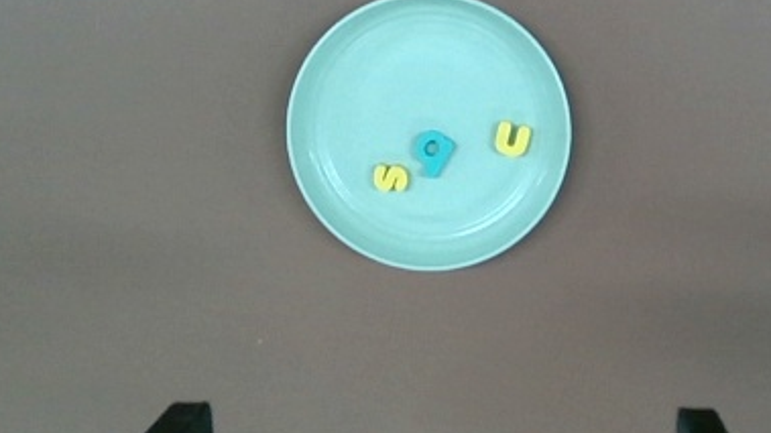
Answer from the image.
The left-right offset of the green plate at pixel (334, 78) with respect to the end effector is 10 centimetres left.
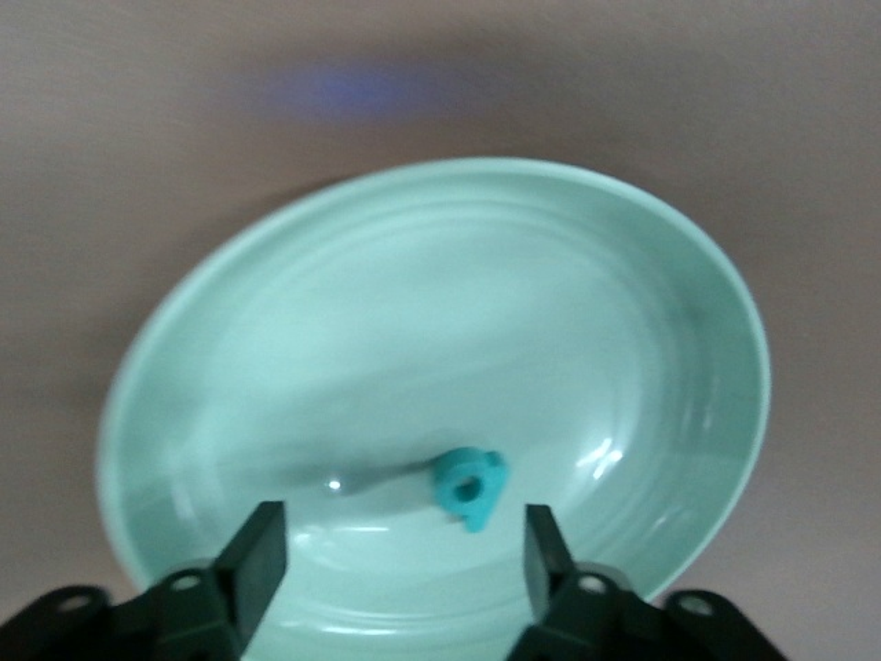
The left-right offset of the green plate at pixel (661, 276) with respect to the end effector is 7 centimetres right.
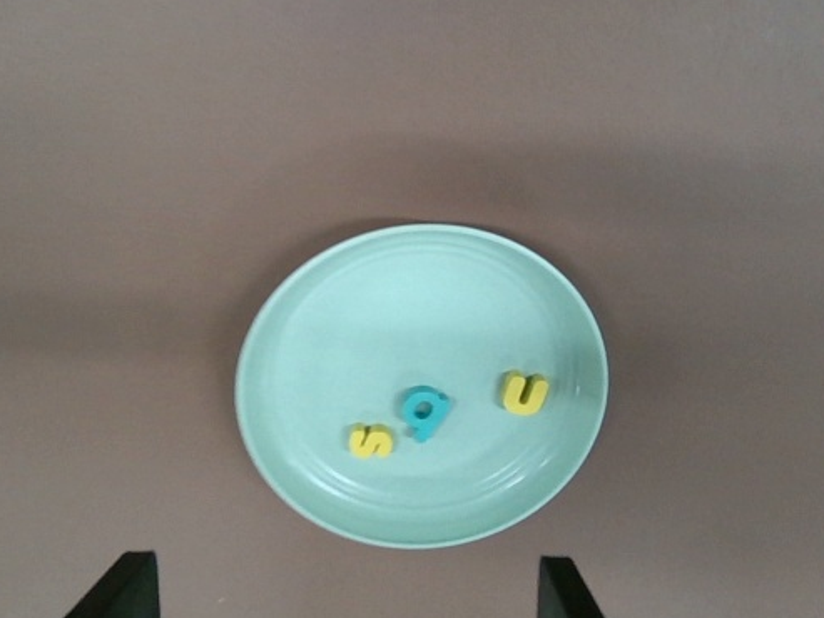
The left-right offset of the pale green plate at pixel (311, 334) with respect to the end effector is 3 centimetres left.
